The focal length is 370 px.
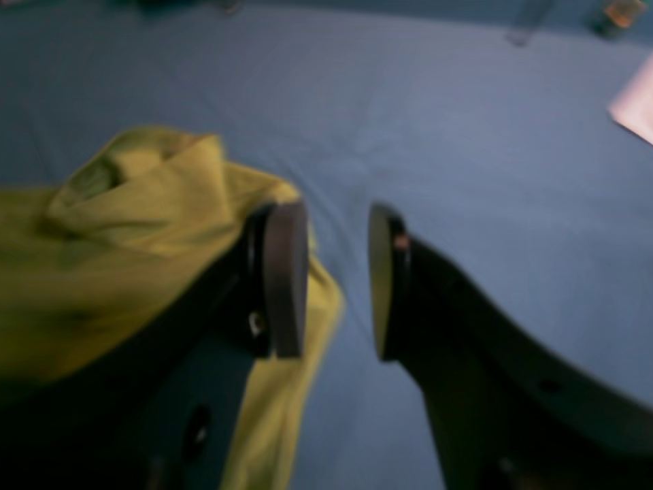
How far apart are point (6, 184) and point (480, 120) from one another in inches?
14.75

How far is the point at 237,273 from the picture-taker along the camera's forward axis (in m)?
0.084

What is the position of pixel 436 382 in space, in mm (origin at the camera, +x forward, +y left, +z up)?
(80, -24, -30)

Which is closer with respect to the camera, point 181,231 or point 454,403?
point 454,403

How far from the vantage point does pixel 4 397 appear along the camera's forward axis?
231 millimetres

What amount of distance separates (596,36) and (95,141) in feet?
1.403

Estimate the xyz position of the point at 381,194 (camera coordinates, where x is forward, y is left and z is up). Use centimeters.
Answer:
(27.1, -4.0, 3.6)

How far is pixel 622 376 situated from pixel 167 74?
1.321 feet

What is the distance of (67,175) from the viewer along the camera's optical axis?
0.295 meters

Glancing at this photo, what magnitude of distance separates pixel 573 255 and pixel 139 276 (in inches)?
11.61

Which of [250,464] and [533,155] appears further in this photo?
[533,155]

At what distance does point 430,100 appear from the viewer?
298 mm

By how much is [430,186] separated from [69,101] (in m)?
0.310

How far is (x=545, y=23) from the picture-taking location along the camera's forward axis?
31.9 centimetres

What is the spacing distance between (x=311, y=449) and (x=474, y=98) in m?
0.280

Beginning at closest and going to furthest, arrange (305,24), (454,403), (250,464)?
1. (454,403)
2. (250,464)
3. (305,24)

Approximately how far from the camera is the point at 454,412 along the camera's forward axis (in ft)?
0.242

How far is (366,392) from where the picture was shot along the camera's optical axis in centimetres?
22.6

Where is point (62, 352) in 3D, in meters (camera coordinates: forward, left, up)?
(0.239, 0.168, -0.068)

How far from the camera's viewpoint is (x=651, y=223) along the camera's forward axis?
25.2 centimetres

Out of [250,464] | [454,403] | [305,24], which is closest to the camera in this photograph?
[454,403]

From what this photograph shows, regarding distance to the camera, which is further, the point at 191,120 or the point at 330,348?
the point at 191,120

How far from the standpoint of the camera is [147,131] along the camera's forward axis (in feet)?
0.957
